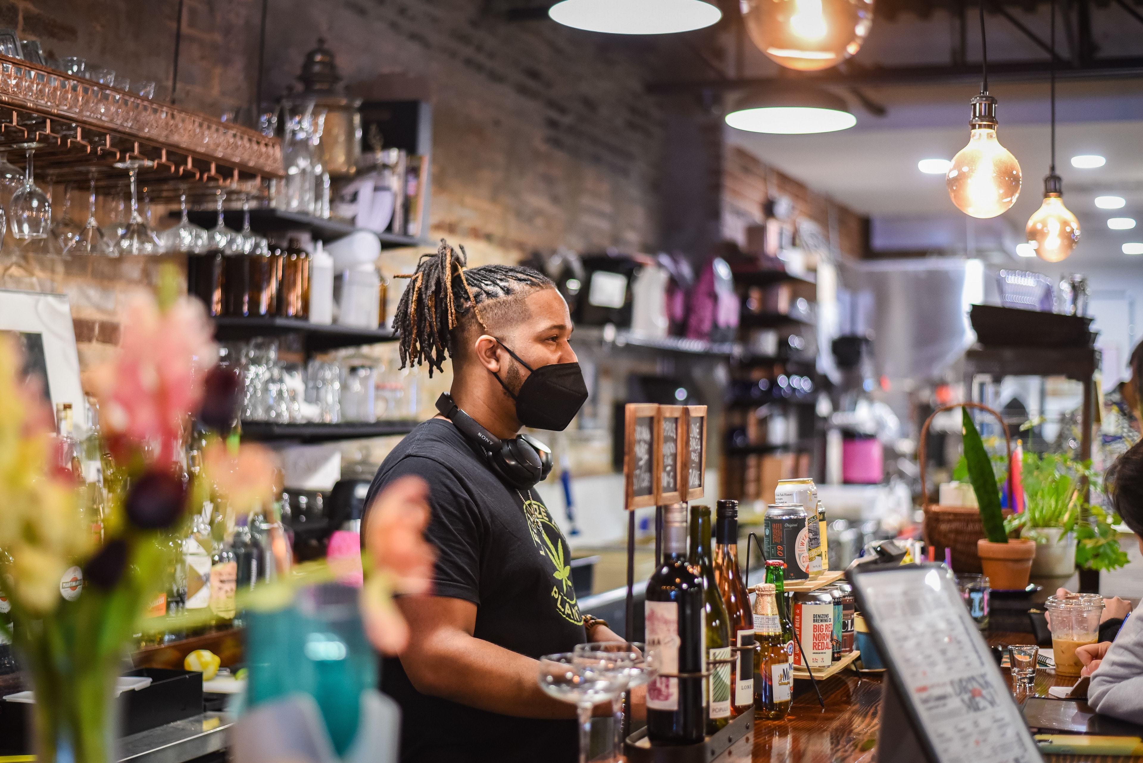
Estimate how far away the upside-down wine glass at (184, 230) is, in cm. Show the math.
Endpoints: (183, 194), (183, 252)
True span: about 15.6 cm
Span in the image = 252 - 194 = 58 px
Focal length: about 1130 px
Depth = focal length * true span / span in the image = 1130 * 15.6 / 58 = 303.9 cm
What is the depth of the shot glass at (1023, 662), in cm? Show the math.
Endpoints: (1023, 644), (1023, 684)
True span: about 7.5 cm
Span in the image = 684 - 644 = 40 px
Depth = focal length * true span / span in the image = 1130 * 7.5 / 40 = 211.9 cm
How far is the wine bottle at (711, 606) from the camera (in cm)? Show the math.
Endpoints: (699, 505), (722, 728)
True span: about 31.3 cm
Span in the image = sqrt((722 - 699)^2 + (728 - 505)^2) = 224 px
Depth = focal length * true span / span in the image = 1130 * 31.3 / 224 = 157.9 cm
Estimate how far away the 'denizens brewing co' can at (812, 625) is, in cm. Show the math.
Endpoints: (814, 590), (813, 668)
True span: about 13.6 cm
Span in the image = sqrt((814 - 813)^2 + (668 - 590)^2) = 78 px
Depth = focal length * true span / span in the image = 1130 * 13.6 / 78 = 197.0 cm
